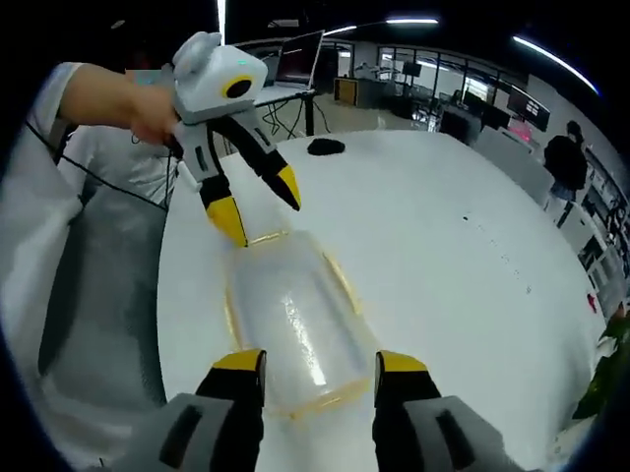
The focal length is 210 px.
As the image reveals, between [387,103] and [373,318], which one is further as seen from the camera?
[387,103]

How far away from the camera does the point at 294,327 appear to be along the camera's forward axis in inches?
9.17

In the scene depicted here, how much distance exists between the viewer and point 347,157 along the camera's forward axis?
0.503m

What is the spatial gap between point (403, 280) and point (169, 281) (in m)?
0.356

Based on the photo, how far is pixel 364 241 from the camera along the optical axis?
1.041ft

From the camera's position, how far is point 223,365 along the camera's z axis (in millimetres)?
81

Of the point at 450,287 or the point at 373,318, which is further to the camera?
the point at 450,287

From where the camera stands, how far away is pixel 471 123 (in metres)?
2.475

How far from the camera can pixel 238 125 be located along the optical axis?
175 millimetres

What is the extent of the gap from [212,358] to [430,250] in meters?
0.355

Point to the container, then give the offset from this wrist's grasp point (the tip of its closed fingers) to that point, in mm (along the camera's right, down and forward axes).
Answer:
(295, 319), offset (-36, 27, 112)

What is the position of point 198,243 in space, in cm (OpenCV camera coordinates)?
(-20.5, -1.3, 31.8)

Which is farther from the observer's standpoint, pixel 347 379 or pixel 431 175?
pixel 431 175

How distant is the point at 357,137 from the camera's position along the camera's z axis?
611mm

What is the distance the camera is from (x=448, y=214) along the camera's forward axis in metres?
0.364

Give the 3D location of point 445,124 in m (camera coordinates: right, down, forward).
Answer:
(2.579, -2.544, 2.972)

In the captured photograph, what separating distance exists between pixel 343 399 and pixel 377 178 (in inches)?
16.93

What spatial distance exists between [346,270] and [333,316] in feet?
0.228
